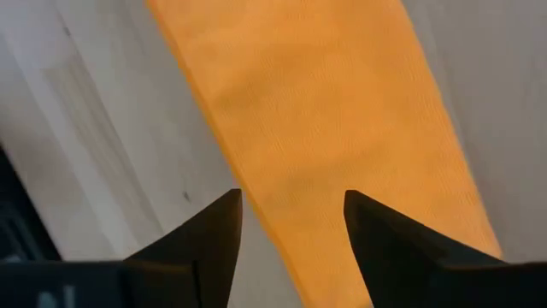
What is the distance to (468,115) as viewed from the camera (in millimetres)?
191

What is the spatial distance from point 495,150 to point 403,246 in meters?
0.178

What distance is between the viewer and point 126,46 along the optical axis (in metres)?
0.198

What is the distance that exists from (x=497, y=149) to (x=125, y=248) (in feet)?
0.952

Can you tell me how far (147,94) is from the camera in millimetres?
203

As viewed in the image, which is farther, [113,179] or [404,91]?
[113,179]

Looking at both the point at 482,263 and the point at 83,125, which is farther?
the point at 83,125

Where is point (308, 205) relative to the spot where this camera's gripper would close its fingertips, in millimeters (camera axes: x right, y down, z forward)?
(16, 19, 95)

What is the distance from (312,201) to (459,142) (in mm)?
111

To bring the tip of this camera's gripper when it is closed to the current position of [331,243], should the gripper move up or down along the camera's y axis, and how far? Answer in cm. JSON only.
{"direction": "down", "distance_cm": 4.7}

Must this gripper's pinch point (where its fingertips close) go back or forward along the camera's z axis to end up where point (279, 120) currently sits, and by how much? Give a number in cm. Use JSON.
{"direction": "forward", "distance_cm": 8.7}

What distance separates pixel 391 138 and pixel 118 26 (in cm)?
20.9

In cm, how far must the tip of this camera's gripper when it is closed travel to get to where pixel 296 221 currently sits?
10.3

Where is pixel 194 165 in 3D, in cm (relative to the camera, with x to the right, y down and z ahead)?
(-5.9, 0.8, 20.9)

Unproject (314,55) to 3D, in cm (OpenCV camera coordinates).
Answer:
(2.8, -6.7, 18.7)

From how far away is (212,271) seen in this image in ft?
0.221

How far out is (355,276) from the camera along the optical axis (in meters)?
0.209

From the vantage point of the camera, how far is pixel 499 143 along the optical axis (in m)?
0.192

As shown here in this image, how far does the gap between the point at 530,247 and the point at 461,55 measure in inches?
5.90

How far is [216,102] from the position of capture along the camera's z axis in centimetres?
19.7

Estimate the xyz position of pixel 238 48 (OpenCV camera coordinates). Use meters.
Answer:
(-0.023, -0.073, 0.190)

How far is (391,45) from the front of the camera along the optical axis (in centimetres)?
18.5

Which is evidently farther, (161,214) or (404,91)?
(161,214)

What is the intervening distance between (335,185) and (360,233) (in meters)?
0.111

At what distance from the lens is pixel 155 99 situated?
203mm
